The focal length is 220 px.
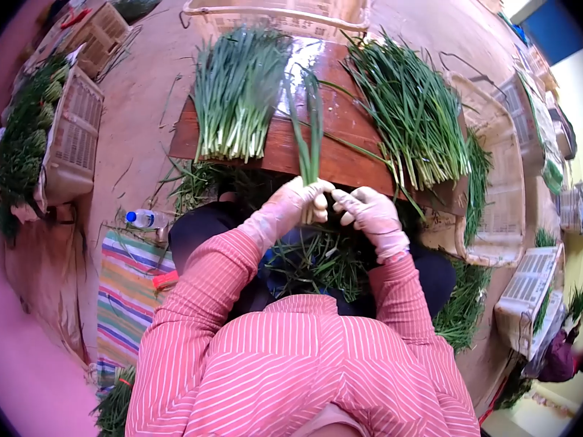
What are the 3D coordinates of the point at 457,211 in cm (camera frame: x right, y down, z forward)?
(42.7, -1.9, 45.7)

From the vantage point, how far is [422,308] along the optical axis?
0.288 meters

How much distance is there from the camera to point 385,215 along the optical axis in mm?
316

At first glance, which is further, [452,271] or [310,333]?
[452,271]

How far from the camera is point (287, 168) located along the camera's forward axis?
18.40 inches

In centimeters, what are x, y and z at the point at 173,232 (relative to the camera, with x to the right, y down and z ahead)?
(-20.2, 2.4, 34.5)

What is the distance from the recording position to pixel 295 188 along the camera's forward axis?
1.191 ft

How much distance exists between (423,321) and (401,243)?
5.34 inches

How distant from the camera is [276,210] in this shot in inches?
13.31

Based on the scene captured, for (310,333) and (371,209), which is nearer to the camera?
(310,333)

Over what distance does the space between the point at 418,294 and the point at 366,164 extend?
0.292m

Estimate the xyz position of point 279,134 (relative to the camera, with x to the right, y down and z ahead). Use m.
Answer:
(-0.027, -0.187, 0.475)

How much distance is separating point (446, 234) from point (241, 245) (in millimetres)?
608

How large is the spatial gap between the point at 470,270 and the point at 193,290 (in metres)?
1.228

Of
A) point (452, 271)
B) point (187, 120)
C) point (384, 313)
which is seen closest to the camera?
point (384, 313)

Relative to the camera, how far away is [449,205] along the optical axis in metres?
0.462

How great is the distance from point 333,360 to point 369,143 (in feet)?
1.435

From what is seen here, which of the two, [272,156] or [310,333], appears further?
[272,156]

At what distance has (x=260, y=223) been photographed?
1.082 feet

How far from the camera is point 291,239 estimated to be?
55.7 cm

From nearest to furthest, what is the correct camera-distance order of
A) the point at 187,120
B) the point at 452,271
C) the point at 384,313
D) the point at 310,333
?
the point at 310,333, the point at 384,313, the point at 452,271, the point at 187,120

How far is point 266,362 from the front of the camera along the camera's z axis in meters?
0.186

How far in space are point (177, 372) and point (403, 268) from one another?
32.8 cm
